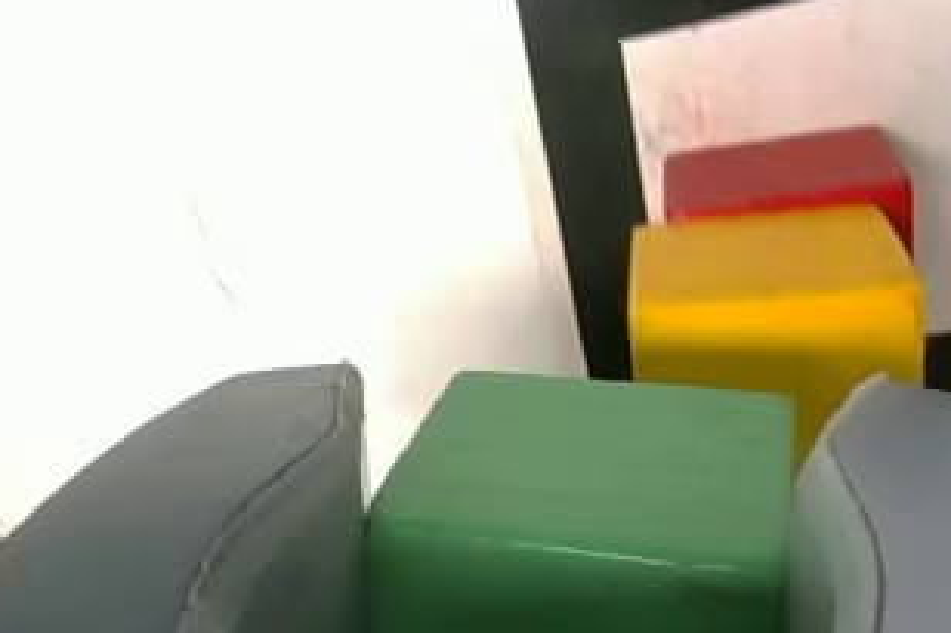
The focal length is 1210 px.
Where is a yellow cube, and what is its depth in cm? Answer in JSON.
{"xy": [798, 304], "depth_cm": 16.8}
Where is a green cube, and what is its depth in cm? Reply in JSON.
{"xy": [578, 535], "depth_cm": 11.4}
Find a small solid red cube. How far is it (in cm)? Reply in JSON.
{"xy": [847, 165], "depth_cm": 21.0}
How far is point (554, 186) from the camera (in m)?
0.25
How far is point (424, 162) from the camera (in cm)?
25.0
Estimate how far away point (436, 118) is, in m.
0.25
